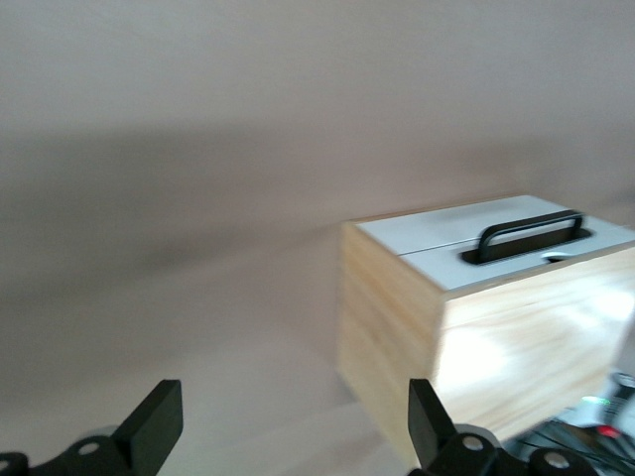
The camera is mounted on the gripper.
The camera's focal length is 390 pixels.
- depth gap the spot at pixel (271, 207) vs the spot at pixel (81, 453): 35.7 centimeters.
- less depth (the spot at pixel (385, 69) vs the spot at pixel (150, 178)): The spot at pixel (150, 178).
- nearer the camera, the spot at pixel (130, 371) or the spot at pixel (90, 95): The spot at pixel (90, 95).
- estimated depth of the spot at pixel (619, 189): 75.4 centimeters.
